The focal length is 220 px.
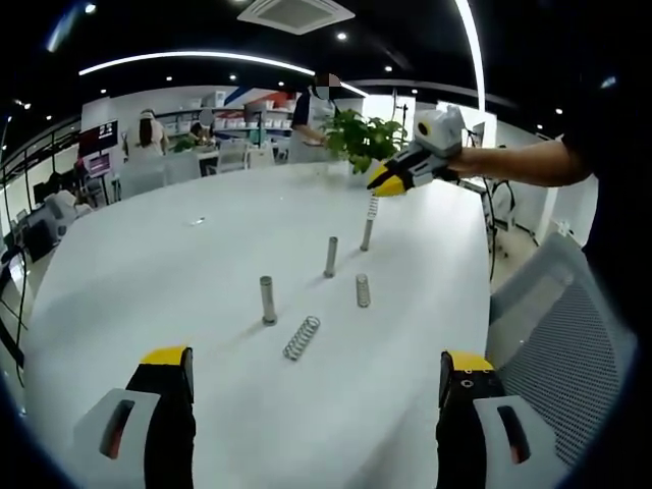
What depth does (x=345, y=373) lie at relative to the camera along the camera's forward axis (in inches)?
6.84

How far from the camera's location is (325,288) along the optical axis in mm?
280

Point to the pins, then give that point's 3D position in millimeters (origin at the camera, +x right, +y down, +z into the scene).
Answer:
[268,301], at (-53, 48, 203)

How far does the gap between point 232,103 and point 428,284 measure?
5.568 meters

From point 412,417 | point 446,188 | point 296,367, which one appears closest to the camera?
point 412,417

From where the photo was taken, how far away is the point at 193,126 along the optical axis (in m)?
3.379

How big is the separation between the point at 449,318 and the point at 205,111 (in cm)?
533.7

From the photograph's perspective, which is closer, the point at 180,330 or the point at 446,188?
the point at 180,330

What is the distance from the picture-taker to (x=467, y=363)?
81mm

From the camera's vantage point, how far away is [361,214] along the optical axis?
0.548 meters

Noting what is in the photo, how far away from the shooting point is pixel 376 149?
746 mm

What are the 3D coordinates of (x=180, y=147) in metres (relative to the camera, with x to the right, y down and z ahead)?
(-2.174, -1.611, 2.481)

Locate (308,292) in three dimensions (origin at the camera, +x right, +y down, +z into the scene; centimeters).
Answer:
(-1.9, 5.1, 27.0)

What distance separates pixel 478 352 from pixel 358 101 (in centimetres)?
650.6

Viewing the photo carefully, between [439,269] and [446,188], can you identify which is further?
[446,188]

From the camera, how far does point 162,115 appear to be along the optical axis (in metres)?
3.021

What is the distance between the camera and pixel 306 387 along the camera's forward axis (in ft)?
0.520

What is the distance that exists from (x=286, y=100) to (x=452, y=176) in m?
5.845
